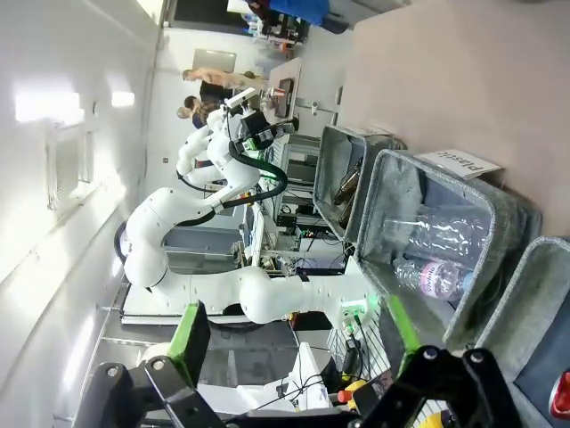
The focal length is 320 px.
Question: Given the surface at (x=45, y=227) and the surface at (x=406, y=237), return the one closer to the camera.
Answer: The surface at (x=406, y=237)

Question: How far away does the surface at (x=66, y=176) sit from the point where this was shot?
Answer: 2.46 metres

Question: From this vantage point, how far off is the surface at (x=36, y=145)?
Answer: 1.90 metres

